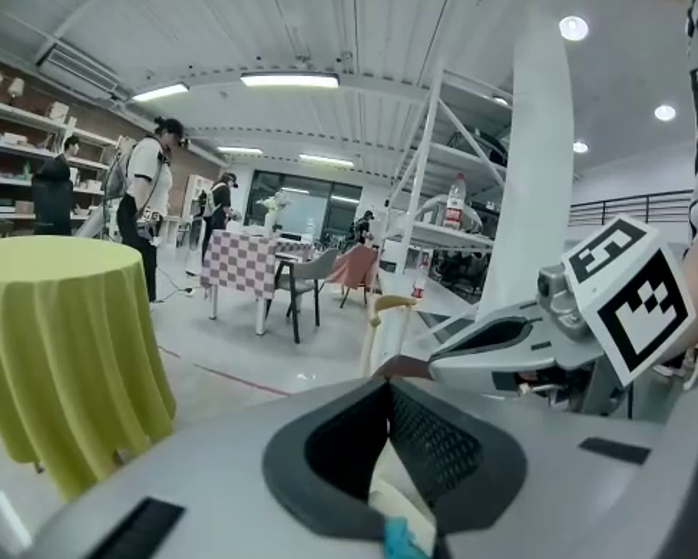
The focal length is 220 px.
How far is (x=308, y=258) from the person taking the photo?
2340mm

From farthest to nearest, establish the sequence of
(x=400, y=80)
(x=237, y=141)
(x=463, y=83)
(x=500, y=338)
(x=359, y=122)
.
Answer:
1. (x=237, y=141)
2. (x=359, y=122)
3. (x=400, y=80)
4. (x=463, y=83)
5. (x=500, y=338)

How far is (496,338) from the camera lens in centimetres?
17.0

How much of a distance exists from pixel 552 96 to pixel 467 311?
1.25 meters

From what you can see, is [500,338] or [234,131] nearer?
[500,338]

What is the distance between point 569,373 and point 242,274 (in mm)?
1836

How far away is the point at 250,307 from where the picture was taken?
7.284ft

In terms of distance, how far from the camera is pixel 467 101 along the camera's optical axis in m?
0.96

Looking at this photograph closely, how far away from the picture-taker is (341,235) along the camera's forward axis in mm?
4747

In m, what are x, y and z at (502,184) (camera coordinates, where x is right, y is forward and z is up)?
(0.798, 0.917, 0.507)

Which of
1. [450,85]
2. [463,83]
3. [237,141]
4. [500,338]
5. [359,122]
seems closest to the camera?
[500,338]

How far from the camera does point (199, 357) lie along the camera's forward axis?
124.8cm

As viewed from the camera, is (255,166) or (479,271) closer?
(479,271)

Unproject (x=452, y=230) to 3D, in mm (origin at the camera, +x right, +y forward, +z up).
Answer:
(516, 1001, 251)

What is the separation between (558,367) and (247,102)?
14.976ft

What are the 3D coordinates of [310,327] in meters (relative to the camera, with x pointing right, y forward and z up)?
(-0.374, 2.073, -0.459)

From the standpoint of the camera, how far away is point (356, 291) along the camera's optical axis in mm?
3809

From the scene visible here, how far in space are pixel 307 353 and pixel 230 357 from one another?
546 millimetres

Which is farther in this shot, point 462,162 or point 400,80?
point 400,80

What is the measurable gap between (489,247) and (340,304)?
2132mm

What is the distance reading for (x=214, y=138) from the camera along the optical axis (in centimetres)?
404.9

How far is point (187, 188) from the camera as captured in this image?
14.655 feet

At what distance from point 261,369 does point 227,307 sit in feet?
3.45
